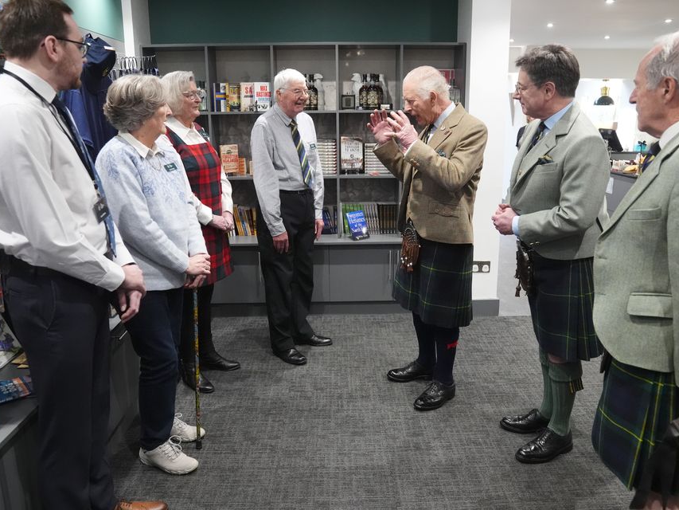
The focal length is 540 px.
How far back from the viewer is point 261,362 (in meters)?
3.49

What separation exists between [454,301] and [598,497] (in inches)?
39.7

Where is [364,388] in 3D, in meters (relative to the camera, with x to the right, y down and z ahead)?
(0.14, 0.77, 3.10)

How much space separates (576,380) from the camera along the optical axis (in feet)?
7.47

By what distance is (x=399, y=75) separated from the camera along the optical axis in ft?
13.9

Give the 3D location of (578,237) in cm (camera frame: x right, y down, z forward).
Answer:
(94, -7, 211)

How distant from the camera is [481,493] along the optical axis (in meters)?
2.17

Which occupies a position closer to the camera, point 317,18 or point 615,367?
point 615,367

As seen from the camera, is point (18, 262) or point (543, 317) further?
point (543, 317)

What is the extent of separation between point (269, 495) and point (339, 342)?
1699 mm

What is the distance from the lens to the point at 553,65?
2073mm

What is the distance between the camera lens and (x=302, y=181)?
3.44 metres

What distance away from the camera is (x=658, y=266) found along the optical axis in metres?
1.34

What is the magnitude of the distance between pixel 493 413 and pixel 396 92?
2700 millimetres

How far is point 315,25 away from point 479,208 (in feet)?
6.61

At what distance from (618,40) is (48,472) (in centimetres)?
1170

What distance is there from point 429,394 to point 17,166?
7.09ft

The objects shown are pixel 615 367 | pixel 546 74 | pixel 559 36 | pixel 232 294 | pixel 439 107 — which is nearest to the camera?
pixel 615 367

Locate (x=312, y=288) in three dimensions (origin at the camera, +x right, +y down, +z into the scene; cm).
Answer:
(-19, 23, 374)

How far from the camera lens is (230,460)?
7.96 feet

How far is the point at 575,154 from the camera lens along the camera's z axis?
201cm

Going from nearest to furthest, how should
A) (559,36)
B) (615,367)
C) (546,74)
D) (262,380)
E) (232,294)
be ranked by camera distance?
(615,367) → (546,74) → (262,380) → (232,294) → (559,36)

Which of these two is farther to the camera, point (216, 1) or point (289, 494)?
point (216, 1)
